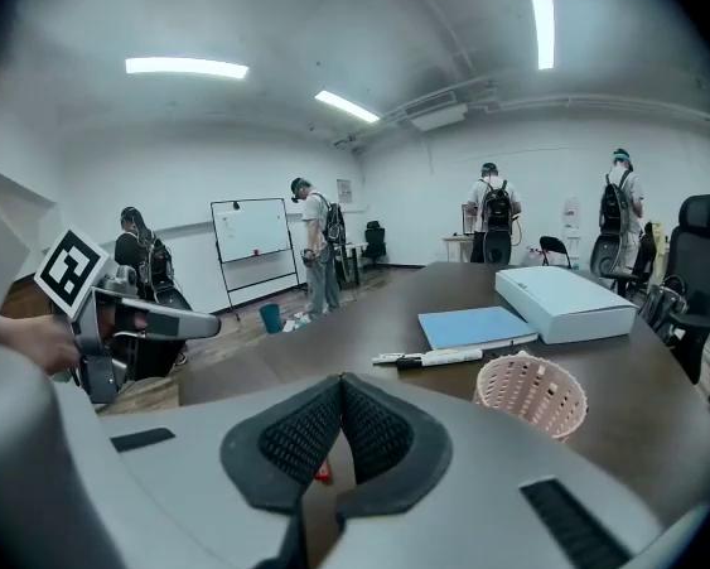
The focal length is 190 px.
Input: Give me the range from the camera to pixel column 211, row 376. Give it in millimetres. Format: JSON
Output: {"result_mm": 281}
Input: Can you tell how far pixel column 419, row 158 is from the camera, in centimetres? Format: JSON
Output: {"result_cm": 348.5}
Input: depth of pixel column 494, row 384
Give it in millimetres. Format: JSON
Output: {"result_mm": 144}
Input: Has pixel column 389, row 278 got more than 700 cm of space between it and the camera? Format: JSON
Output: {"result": false}
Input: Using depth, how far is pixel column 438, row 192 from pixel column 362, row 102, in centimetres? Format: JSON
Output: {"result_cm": 223.2}
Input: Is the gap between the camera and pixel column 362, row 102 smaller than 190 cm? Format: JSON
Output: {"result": false}
